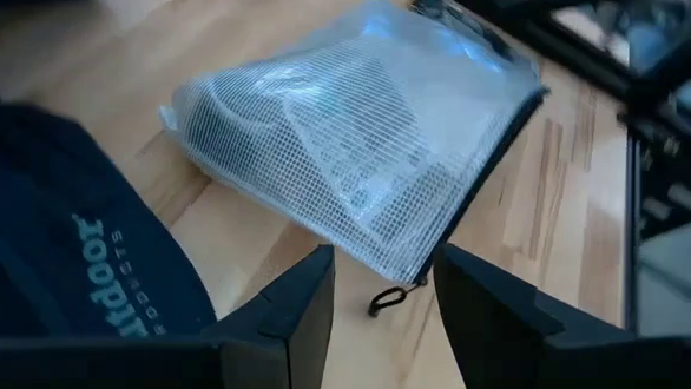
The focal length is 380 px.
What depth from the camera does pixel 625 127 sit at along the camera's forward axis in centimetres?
51.9

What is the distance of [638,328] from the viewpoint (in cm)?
35.9

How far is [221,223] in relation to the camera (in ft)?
0.948

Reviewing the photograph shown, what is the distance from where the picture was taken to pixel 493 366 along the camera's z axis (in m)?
0.071

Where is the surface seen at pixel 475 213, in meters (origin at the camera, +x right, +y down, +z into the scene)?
(0.126, 0.019, 0.367)

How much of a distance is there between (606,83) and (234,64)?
0.511 meters

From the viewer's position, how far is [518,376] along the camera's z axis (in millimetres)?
63

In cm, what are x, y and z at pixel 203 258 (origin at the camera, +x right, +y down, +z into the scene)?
(-10.1, 4.6, 27.2)

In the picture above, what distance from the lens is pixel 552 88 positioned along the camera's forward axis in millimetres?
512

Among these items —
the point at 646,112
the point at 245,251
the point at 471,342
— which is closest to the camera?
the point at 471,342

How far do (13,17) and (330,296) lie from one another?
0.393m

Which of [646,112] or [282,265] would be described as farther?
[646,112]

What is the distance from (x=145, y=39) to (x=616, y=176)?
0.542 m

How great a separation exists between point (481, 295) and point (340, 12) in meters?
0.446

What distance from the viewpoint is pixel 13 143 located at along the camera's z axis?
203 mm

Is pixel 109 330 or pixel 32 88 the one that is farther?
pixel 32 88

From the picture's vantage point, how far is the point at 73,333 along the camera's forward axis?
0.150 meters
